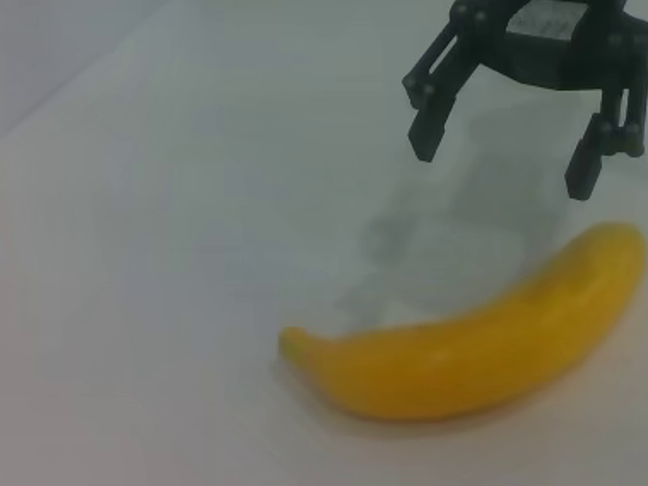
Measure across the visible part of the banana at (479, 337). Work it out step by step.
Physical size: about 15.0 cm
Edge pixels: (318, 390), (637, 286)
Apparent size = sqrt((637 - 318)^2 + (390 - 286)^2) = 336 px
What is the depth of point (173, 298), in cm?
51.2
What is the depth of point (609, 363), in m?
0.444
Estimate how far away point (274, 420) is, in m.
0.429
